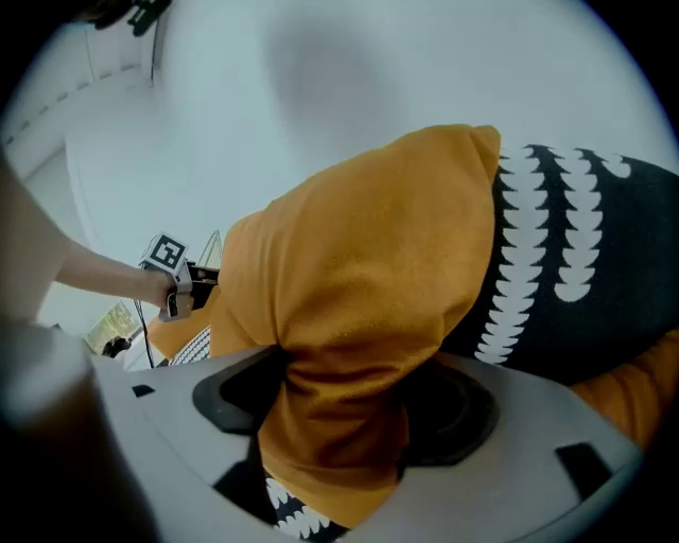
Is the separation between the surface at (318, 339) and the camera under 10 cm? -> Yes.
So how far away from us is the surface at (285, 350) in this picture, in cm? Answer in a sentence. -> The surface at (285, 350) sits 7 cm from the camera.
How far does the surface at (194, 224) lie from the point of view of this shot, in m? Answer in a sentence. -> Measured from the camera, the surface at (194, 224) is 1.05 m away.
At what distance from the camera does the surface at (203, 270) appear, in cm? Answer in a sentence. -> The surface at (203, 270) has a depth from the camera of 28 cm.
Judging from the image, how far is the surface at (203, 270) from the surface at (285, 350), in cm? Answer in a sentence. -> Measured point to point, the surface at (203, 270) and the surface at (285, 350) are 34 cm apart.
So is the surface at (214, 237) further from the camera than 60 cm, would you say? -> Yes.
